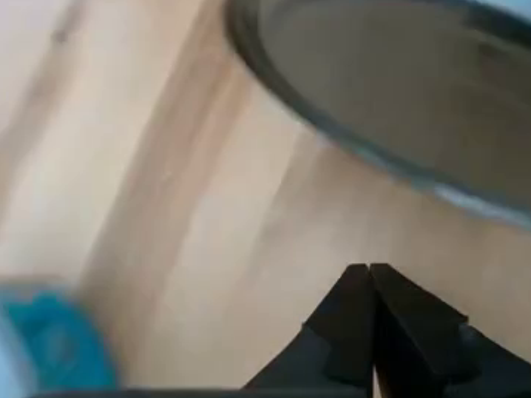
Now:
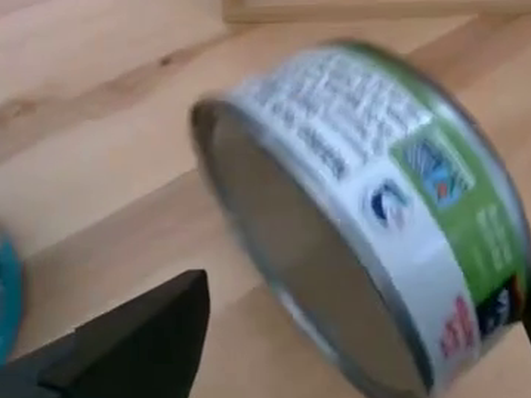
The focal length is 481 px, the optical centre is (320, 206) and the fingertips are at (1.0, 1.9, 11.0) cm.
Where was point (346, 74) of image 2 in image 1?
out of view
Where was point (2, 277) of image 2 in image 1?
[54, 324]
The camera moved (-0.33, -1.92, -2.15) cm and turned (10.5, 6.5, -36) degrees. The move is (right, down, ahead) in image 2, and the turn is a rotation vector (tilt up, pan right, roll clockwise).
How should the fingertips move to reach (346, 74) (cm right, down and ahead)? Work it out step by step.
Match in image 1: out of view, so can't triangulate
Depth: about 9.4 cm
Right of the camera = (x - centre x) * depth / focal length = (346 - 320) * 9.4 / 481 = 0.5 cm
Down from the camera = (y - centre y) * depth / focal length = (74 - 206) * 9.4 / 481 = -2.6 cm
Offset = (right, down, depth) - fingertips = (0.5, -2.6, 9.4) - (1.0, 1.9, 11.0) = (-0.5, -4.5, -1.6) cm
Between the fingers? no
